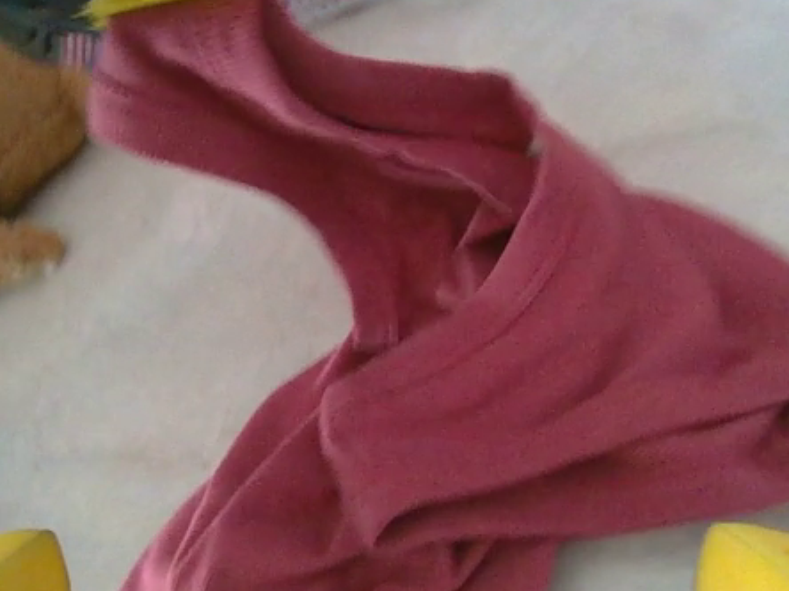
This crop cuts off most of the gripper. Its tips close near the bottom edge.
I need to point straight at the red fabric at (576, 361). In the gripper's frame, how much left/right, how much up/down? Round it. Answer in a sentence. It's 7 centimeters right and 5 centimeters down in the gripper's frame.
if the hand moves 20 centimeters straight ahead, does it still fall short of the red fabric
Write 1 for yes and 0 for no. 0
